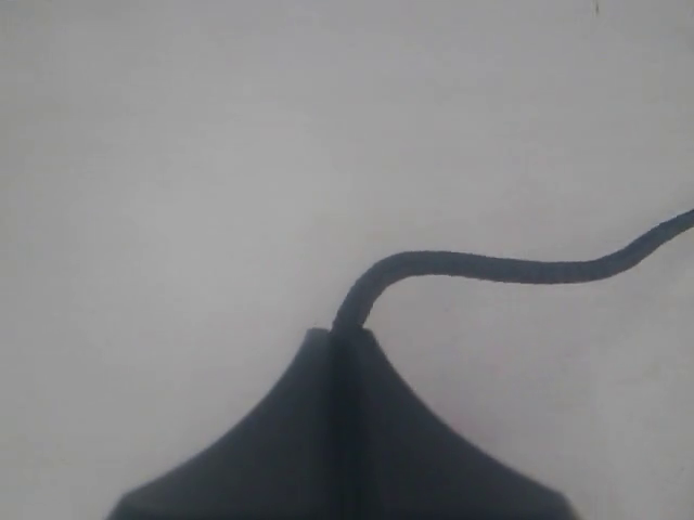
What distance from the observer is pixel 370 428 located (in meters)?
0.076

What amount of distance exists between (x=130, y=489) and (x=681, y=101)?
373mm

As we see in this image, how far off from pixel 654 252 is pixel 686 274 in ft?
0.057

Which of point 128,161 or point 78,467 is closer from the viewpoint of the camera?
point 78,467

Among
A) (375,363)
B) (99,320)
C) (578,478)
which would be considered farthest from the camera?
(99,320)

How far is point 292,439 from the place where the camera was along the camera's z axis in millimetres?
72

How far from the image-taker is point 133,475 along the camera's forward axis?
23.0 cm

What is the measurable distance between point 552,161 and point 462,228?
73 millimetres

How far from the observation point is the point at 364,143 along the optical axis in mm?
334

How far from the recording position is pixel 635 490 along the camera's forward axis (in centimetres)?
21.2

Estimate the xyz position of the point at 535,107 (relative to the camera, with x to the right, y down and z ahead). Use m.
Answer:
(0.121, -0.082, 0.341)

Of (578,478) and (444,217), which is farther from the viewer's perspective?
(444,217)

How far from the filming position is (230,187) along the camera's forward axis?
32.2 centimetres

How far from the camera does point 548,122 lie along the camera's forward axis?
0.333 m

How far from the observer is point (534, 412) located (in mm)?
232

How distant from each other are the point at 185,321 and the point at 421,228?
133 millimetres

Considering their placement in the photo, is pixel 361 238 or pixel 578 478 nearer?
pixel 578 478

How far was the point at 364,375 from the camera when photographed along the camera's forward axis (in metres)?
0.093

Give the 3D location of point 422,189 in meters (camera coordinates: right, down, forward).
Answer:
(0.045, -0.027, 0.309)

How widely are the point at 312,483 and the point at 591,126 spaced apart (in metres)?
0.324

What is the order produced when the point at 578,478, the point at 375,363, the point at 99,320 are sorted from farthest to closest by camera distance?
the point at 99,320, the point at 578,478, the point at 375,363

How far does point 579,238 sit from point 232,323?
0.605ft

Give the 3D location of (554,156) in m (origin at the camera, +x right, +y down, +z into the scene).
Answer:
(0.123, -0.047, 0.316)
